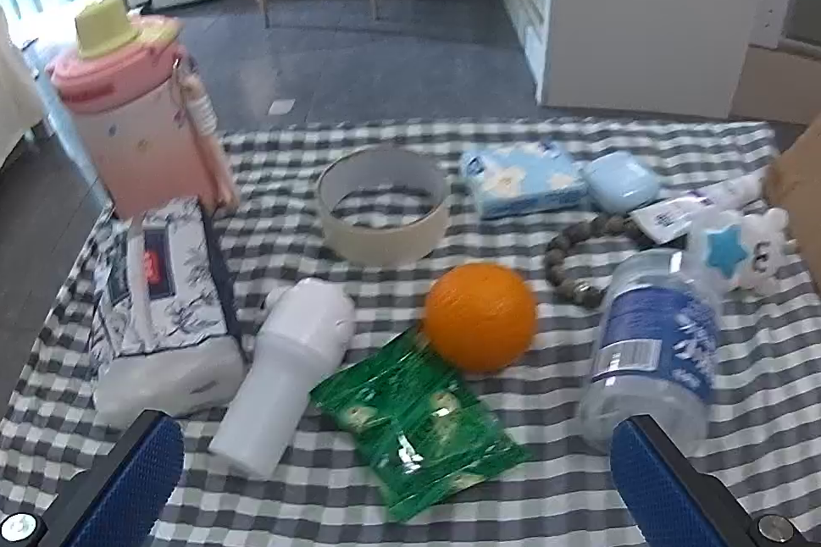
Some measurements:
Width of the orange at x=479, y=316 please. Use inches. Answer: 2.2 in
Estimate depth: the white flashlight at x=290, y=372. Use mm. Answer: 231 mm
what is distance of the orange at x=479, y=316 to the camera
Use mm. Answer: 232 mm
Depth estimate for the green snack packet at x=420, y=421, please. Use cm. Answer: 22.6 cm
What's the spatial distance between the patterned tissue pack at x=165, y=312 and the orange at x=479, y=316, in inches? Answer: 5.9 in
